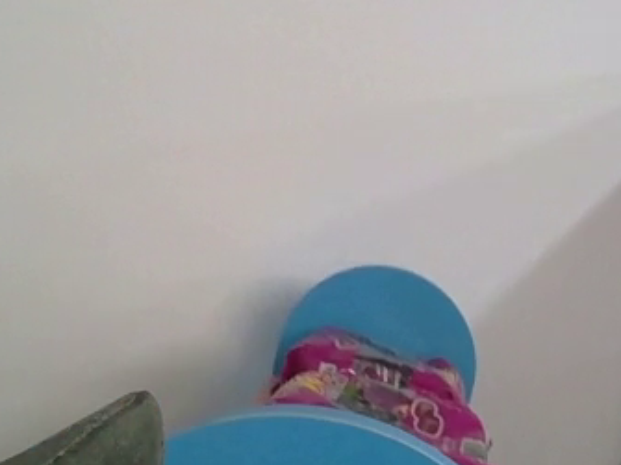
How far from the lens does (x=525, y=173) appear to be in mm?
1000

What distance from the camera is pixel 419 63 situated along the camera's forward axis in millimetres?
908

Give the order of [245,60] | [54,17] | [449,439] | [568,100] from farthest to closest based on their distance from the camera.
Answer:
1. [568,100]
2. [245,60]
3. [54,17]
4. [449,439]

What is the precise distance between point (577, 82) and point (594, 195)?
0.510 feet

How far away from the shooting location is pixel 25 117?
2.468 ft

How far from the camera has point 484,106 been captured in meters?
0.954

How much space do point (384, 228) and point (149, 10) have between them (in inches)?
13.43

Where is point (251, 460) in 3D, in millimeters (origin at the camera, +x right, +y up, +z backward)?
(-21, -84, -292)

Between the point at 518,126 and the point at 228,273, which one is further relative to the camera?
the point at 518,126

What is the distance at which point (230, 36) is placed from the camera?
0.816 metres

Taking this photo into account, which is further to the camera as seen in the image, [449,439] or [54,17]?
[54,17]

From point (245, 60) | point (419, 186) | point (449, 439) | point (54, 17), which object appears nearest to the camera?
point (449, 439)

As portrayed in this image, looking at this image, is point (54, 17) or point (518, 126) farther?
point (518, 126)

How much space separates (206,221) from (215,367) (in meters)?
0.161

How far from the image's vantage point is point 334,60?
86.6 centimetres

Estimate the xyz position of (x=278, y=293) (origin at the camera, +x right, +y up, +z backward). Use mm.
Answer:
(-32, -69, -886)

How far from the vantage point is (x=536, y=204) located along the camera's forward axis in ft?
3.337

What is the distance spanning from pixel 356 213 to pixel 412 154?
0.097m

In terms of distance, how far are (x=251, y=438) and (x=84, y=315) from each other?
54.9 cm

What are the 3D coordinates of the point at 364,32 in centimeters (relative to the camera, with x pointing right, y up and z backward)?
(6.0, 21.2, -87.3)

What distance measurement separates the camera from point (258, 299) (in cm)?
87.8

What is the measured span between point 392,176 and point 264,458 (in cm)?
65.5

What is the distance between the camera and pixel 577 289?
3.528ft
